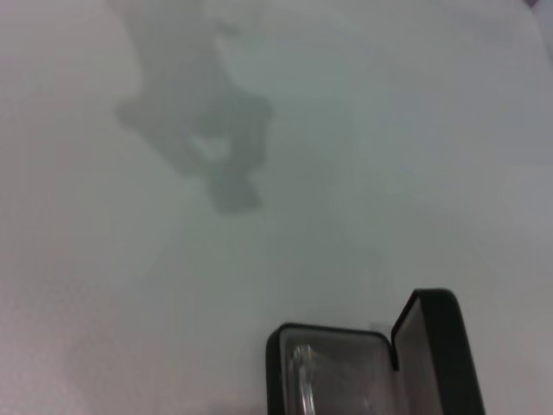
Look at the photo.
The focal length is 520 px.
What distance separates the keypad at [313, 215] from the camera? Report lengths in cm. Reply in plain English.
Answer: This photo doesn't show any keypad.
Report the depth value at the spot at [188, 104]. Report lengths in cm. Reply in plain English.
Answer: In this image, the depth of the spot at [188, 104] is roughly 31.0 cm.
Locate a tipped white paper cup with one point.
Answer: This image doesn't seem to have a tipped white paper cup in it.
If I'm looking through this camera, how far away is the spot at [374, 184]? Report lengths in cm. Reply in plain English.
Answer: The spot at [374, 184] appears at a camera distance of 35.0 cm.
